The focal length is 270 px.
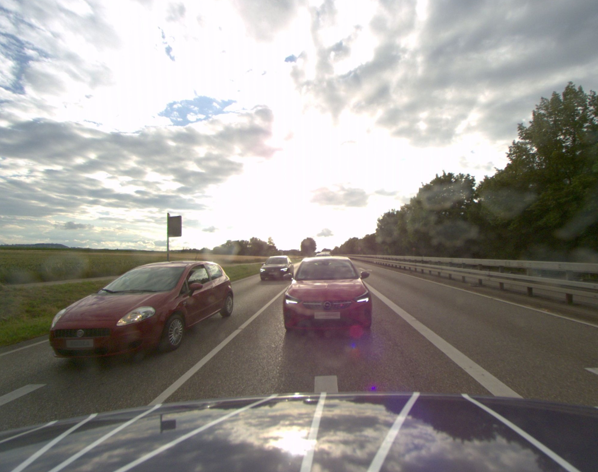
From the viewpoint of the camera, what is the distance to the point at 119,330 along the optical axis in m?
4.09

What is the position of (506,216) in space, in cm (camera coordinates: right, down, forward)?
(1686, -155, 2099)

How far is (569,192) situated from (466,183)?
23.1 meters

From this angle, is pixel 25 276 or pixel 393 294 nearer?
pixel 393 294

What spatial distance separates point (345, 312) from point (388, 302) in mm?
4586

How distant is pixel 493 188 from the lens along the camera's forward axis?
22.7m

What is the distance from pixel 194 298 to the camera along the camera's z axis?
5.27 metres

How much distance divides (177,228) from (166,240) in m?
0.78

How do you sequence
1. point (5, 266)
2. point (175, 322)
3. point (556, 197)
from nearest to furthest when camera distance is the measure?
point (175, 322) < point (5, 266) < point (556, 197)

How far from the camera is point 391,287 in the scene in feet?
40.2

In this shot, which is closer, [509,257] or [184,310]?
[184,310]

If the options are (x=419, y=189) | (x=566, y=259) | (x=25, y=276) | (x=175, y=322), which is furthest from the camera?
(x=419, y=189)

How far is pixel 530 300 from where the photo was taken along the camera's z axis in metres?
7.40

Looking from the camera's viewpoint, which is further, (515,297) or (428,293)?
(428,293)

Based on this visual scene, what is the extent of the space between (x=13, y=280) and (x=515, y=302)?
20.2 m

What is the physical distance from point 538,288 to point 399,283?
691cm

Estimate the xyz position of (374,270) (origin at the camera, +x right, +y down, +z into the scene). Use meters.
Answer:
(6.57, 3.01, 23.02)

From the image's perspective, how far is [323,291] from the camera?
519 centimetres

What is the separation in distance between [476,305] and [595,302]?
2734 millimetres

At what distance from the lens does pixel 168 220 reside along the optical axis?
14036 mm

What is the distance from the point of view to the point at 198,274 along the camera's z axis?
6316 mm

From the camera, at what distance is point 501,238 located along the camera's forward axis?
28.2 meters

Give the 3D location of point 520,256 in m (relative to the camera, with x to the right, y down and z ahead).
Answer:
(21.28, 2.00, 24.40)
